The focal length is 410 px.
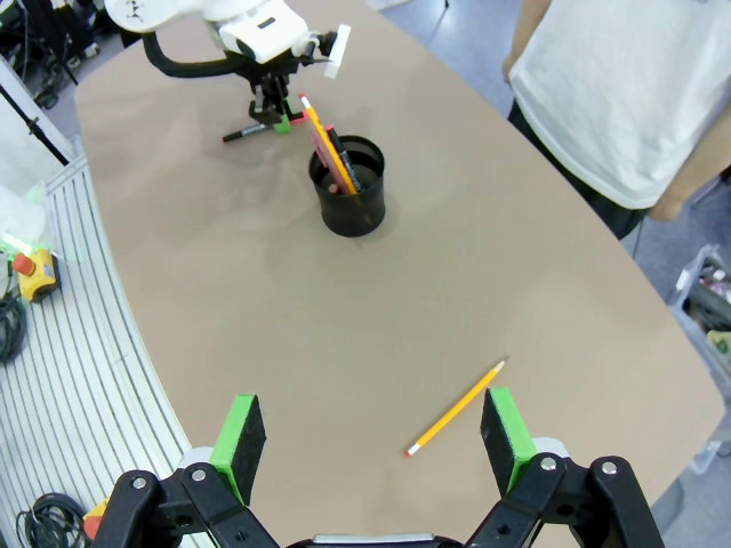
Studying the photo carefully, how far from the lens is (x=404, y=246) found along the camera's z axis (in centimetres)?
50.9

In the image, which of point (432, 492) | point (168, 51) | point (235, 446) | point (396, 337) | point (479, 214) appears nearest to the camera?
point (235, 446)

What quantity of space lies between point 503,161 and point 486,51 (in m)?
1.812

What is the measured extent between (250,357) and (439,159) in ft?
1.182

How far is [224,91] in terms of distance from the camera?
623 mm

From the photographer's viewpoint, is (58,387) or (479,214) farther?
(58,387)

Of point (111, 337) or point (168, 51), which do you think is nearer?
point (111, 337)

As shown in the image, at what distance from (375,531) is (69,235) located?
31.20 inches

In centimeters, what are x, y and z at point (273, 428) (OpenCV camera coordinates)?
(-10.4, 16.2, 44.2)

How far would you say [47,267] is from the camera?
63.9 cm

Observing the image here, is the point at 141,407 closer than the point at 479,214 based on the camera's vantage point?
No

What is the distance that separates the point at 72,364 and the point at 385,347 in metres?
0.579

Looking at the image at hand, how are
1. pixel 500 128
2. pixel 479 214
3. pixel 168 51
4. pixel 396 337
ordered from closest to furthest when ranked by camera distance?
pixel 396 337 → pixel 479 214 → pixel 500 128 → pixel 168 51

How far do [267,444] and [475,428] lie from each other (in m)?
0.233

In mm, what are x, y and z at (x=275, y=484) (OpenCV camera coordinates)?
(-100, 223, 419)

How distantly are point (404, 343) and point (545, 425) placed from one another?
0.191 m

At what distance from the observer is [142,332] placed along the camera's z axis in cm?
48.7

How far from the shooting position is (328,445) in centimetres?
43.3

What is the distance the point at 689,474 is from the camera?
1159mm

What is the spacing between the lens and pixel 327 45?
42.9 cm

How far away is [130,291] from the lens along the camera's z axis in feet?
1.666

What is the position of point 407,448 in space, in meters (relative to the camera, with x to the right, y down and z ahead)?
(0.045, 0.178, 0.428)

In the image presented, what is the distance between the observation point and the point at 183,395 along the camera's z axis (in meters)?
0.458
